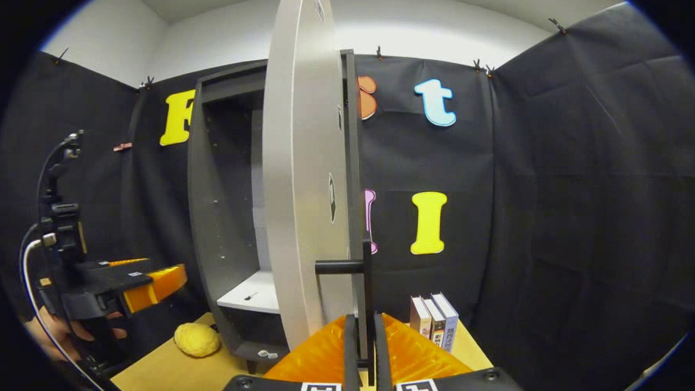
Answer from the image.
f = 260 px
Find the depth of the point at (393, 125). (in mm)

~1010 millimeters.

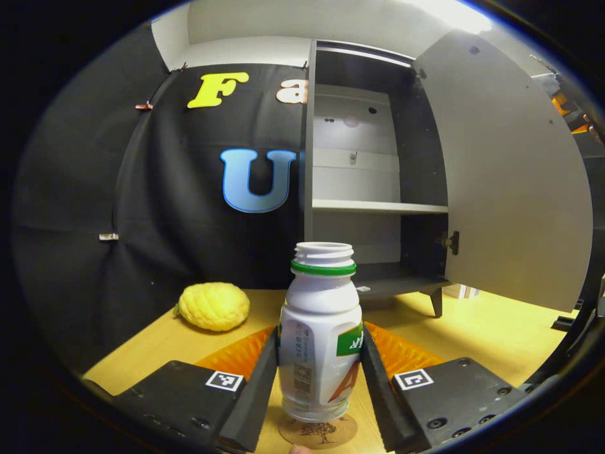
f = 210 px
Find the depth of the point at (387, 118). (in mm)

~700 millimeters.

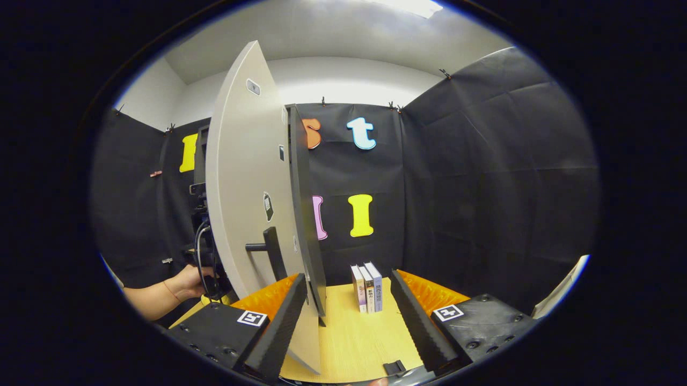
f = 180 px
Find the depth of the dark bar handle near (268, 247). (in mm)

~146 millimeters.

